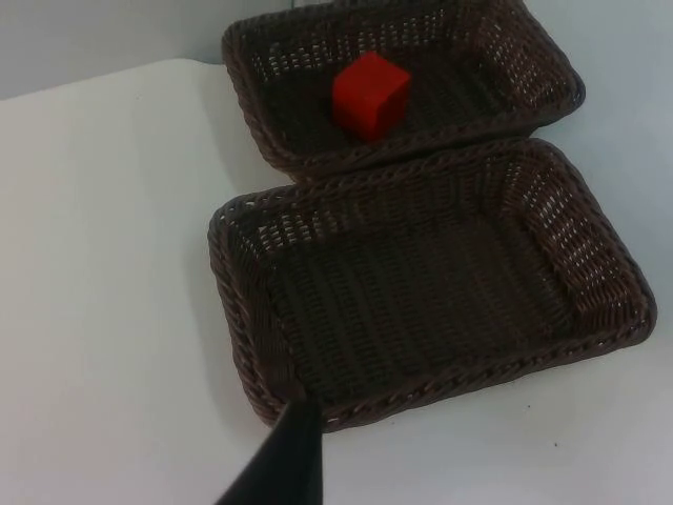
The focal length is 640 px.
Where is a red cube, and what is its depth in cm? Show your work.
Pixel: (370, 92)
Edge pixels: (349, 129), (390, 63)
Apparent size = sqrt((390 - 349)^2 + (129 - 63)^2) = 78 px
True size ≈ 6.7 cm
Distance from the camera = focal length * true size / apparent size = 640 * 6.7 / 78 = 55.0 cm
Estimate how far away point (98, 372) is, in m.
0.477
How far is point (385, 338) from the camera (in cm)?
48.7
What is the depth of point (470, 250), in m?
0.535
